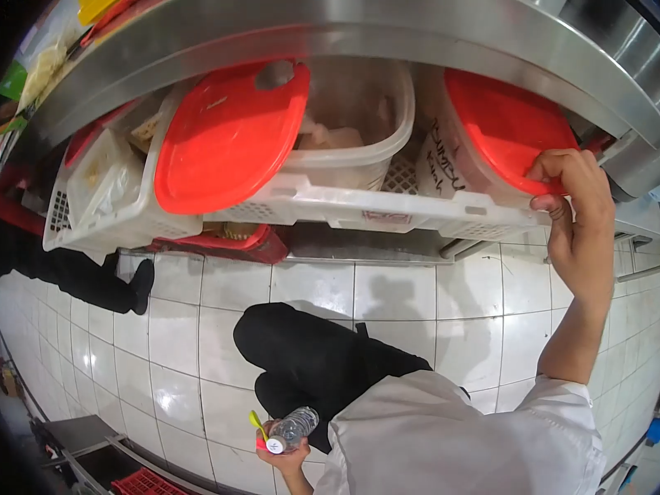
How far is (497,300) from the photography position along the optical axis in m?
0.818

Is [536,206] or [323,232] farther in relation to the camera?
[323,232]

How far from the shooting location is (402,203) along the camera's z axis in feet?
0.642

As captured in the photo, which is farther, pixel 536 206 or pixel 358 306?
pixel 358 306

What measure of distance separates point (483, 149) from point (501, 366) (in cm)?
97.1

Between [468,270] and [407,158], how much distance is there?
666 millimetres

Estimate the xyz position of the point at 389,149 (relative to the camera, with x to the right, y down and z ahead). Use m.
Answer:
(0.043, -0.074, 0.177)

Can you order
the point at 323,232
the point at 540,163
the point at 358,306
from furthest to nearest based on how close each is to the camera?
1. the point at 358,306
2. the point at 323,232
3. the point at 540,163

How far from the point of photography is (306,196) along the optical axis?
198 millimetres

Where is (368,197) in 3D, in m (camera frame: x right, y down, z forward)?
(0.030, -0.040, 0.197)

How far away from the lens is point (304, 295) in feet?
2.856

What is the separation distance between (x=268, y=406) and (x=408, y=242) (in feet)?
2.155

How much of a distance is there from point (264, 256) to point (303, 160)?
488 millimetres

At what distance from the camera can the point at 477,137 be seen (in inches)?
6.45

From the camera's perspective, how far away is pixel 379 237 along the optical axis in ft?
2.398

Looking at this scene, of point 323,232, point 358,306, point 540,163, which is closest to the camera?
point 540,163

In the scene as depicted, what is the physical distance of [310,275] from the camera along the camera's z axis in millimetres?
882

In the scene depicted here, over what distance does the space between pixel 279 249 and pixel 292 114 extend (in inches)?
20.23

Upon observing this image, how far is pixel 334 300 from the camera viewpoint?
86.2 centimetres

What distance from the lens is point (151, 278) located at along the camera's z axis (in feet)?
2.936

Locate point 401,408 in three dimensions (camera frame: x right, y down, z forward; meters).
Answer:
(0.115, 0.273, 0.354)

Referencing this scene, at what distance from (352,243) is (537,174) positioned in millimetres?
594
